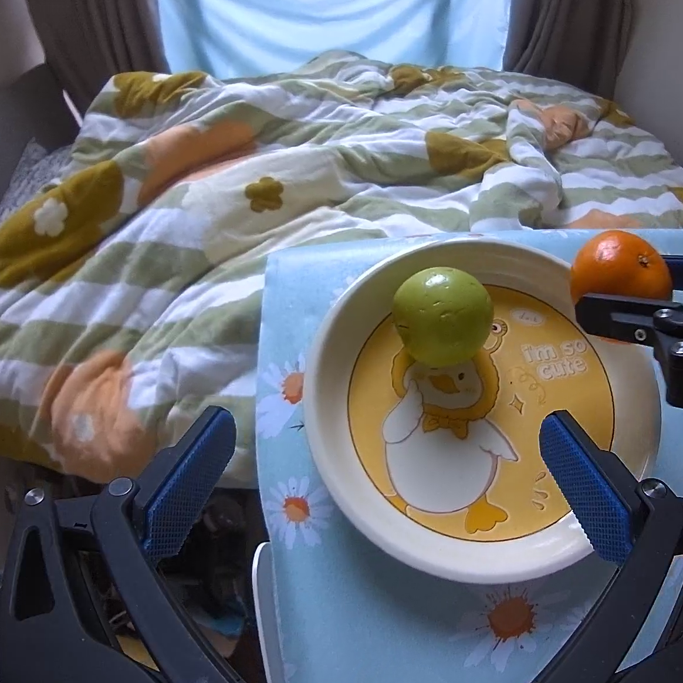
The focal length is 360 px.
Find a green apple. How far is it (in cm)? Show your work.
Pixel: (442, 311)
Edges: (422, 270), (466, 360)
Size in the image = sqrt((466 - 422)^2 + (360 - 270)^2) = 100 px
Physical size: about 5.2 cm
Distance = focal length * physical size / size in the image = 360 * 5.2 / 100 = 18.7 cm
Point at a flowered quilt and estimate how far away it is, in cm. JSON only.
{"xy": [103, 317], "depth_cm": 42.9}
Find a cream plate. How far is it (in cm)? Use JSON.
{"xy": [429, 460], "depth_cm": 17.8}
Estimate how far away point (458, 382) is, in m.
0.204
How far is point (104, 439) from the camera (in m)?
0.353
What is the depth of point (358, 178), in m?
0.603
